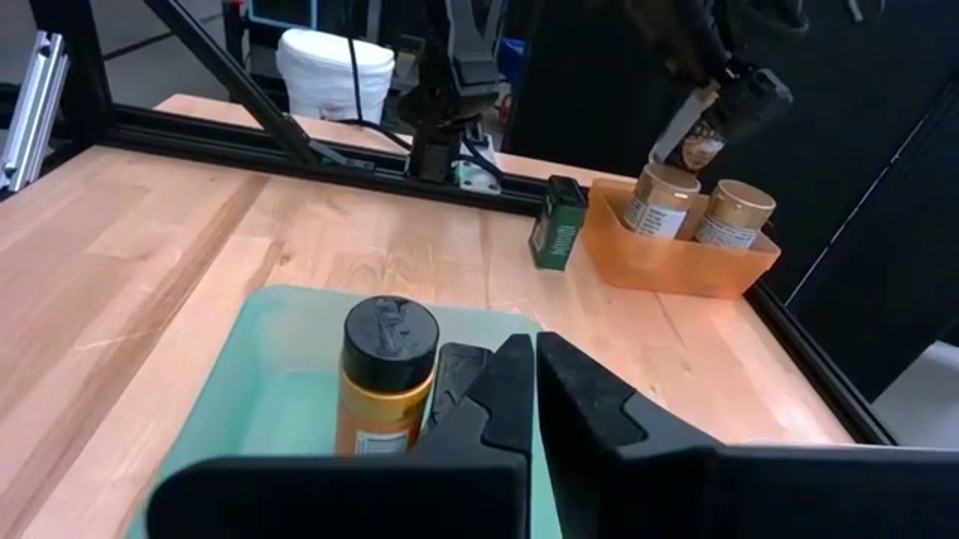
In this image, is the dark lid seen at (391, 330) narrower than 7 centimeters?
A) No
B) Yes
B) Yes
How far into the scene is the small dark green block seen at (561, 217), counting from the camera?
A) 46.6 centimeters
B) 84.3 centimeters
A) 46.6 centimeters
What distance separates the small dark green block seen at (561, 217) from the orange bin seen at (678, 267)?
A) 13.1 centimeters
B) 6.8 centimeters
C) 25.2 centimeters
A) 13.1 centimeters
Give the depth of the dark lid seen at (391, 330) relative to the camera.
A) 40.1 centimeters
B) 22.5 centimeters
B) 22.5 centimeters
